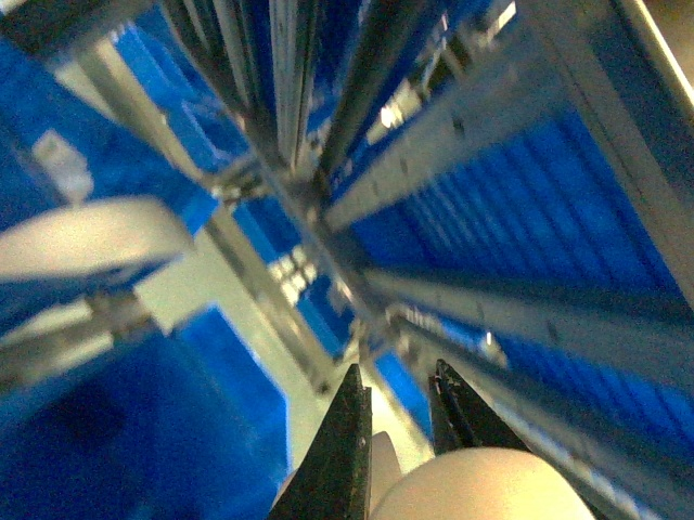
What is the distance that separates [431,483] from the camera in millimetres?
75

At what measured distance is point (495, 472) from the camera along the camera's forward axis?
0.065 metres

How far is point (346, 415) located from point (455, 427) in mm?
20

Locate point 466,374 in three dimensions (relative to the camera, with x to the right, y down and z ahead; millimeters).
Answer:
(137, 131, 543)

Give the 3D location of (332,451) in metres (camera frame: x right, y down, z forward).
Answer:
(-0.004, 0.029, 0.069)

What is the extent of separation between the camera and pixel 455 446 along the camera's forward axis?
78mm

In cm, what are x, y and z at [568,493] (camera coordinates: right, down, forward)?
(2.9, 3.1, 5.9)

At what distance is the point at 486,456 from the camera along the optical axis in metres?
0.068

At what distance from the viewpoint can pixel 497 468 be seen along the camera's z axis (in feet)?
0.214

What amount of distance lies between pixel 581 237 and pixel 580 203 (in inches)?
0.96

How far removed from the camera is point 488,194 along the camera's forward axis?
13.81 inches

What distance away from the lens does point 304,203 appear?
77.5 centimetres

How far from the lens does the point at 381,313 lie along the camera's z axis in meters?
0.773

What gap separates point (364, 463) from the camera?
71 mm

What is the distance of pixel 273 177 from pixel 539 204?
22.06 inches
